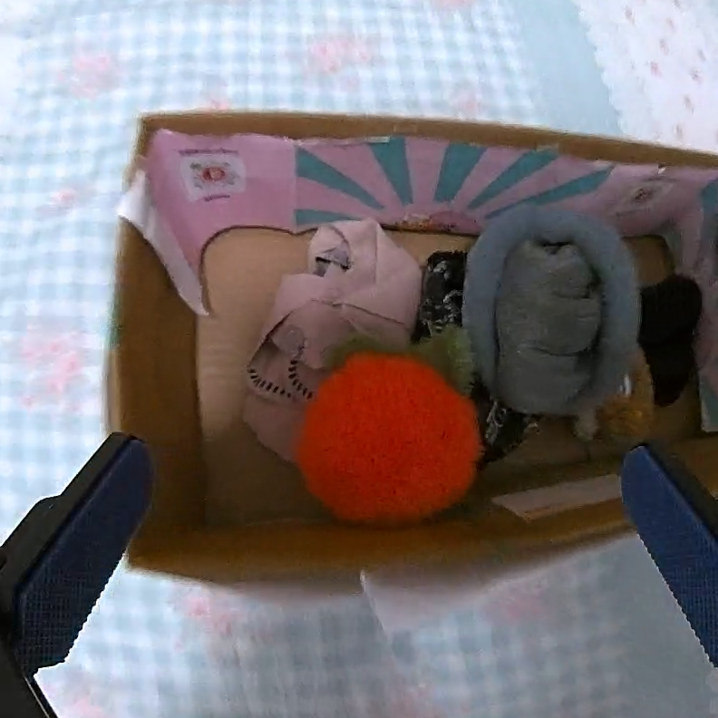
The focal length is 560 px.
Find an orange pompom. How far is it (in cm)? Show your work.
Position in the image: (387, 441)
Edge pixels: (303, 422), (478, 460)
Size in the image = sqrt((478 - 303)^2 + (460 - 422)^2) = 179 px
Actual size: about 8.0 cm
Depth = focal length * actual size / size in the image = 560 * 8.0 / 179 = 25.0 cm
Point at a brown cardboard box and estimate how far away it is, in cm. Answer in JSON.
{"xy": [231, 510], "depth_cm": 25.5}
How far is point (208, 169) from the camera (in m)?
0.24
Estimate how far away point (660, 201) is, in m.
0.29
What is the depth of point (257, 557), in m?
0.18
